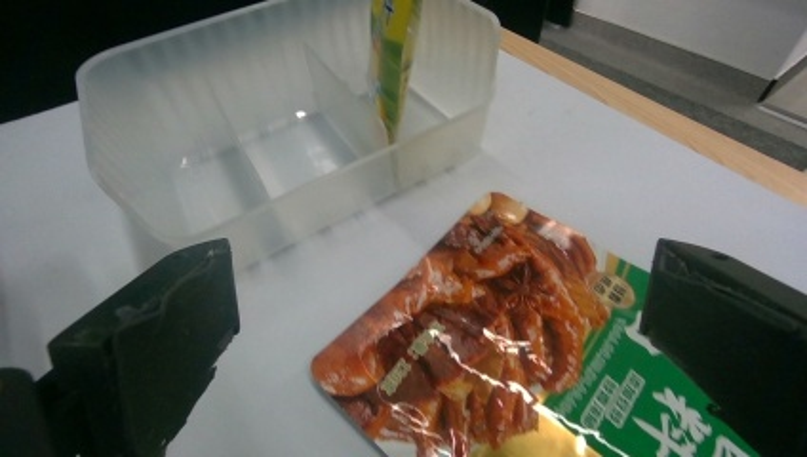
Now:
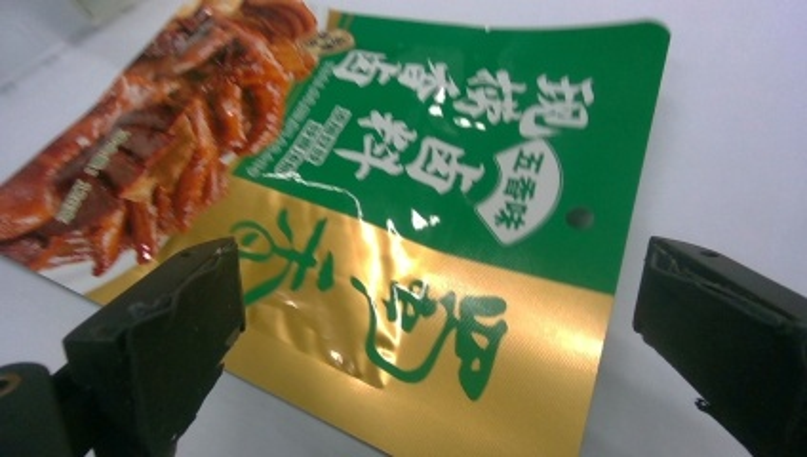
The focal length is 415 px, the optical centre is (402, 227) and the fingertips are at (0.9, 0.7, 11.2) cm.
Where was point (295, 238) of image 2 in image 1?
out of view
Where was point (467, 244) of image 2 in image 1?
out of view
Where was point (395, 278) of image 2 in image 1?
out of view
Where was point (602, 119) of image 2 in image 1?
out of view
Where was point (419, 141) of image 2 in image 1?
[714, 438]
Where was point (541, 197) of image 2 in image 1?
out of view
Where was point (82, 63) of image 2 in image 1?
[384, 226]
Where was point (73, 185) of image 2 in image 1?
[397, 362]
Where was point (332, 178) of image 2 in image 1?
[633, 448]
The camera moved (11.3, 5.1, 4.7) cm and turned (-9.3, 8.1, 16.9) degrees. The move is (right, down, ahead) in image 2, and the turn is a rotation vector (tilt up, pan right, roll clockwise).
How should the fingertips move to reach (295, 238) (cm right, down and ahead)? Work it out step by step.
In image 1: out of view, so can't triangulate
Depth by eye ~ 13.8 cm
Right of the camera = (x - centre x) * depth / focal length = (295 - 402) * 13.8 / 415 = -3.6 cm
Down from the camera = (y - centre y) * depth / focal length = (238 - 227) * 13.8 / 415 = 0.4 cm
Offset = (right, down, depth) - fingertips = (-3.6, 0.4, 13.8) - (0.9, 0.7, 11.2) = (-4.5, -0.3, 2.6) cm
Between the fingers? no
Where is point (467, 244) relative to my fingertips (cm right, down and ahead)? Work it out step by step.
In image 1: out of view, so can't triangulate
Depth by eye ~ 12.9 cm
Right of the camera = (x - centre x) * depth / focal length = (467 - 402) * 12.9 / 415 = 2.0 cm
Down from the camera = (y - centre y) * depth / focal length = (244 - 227) * 12.9 / 415 = 0.5 cm
Offset = (right, down, depth) - fingertips = (2.0, 0.5, 12.9) - (0.9, 0.7, 11.2) = (1.1, -0.2, 1.7) cm
Between the fingers? no
